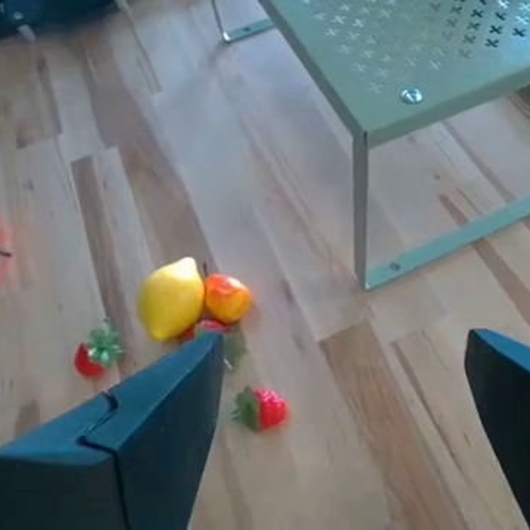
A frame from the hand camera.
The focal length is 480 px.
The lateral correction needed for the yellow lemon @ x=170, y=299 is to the left.
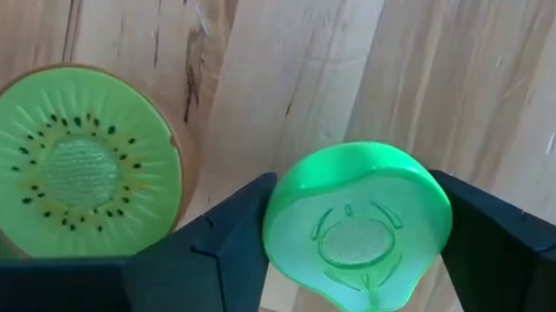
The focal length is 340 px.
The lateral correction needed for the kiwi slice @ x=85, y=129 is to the left.
